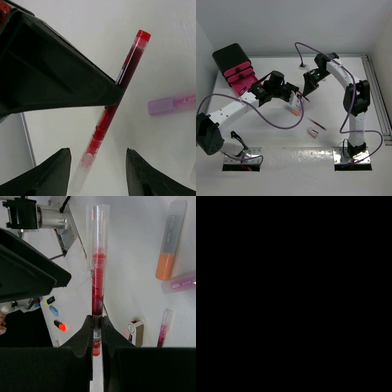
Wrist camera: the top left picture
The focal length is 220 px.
Compared with the jaws, the lilac marker @ (191, 100) is off to the right.
Depth-wise, along the approach, the lilac marker @ (191, 100) lies in front of the fingers by 0.134 metres.
